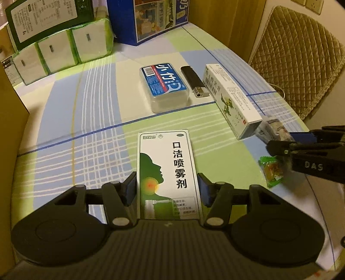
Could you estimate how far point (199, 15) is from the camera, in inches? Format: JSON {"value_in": 20.1}
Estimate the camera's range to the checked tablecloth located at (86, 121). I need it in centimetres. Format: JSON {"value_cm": 21.7}
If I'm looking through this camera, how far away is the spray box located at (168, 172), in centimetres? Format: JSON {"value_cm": 14.1}
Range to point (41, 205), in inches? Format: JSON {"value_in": 5.6}
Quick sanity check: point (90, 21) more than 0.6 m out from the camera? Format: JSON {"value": false}
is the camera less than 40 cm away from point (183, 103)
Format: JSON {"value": true}
